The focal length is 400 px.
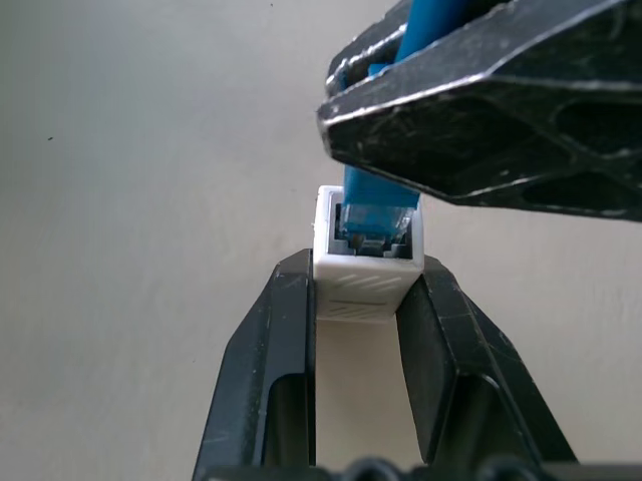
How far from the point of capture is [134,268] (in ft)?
0.33

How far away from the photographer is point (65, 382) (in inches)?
3.58

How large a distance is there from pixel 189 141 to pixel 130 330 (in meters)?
0.06

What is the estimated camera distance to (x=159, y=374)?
95 mm

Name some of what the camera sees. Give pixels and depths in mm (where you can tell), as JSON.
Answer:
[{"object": "white coupler", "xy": [368, 274], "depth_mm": 79}, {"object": "blue cable", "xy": [380, 203]}]

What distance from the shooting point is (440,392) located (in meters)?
0.06

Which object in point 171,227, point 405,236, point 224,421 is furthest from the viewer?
point 171,227

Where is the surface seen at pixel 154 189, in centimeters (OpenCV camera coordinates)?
(-4.6, -1.5, 11.0)

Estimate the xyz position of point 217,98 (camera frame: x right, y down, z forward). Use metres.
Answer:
(-0.033, -0.046, 0.126)

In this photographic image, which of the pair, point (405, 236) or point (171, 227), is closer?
point (405, 236)

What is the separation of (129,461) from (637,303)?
0.16m

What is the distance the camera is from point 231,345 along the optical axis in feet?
0.22

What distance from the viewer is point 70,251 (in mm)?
100

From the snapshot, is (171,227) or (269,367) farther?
(171,227)

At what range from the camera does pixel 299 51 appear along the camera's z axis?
0.461 feet

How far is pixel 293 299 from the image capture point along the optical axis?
72 mm

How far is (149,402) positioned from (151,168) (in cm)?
6.3
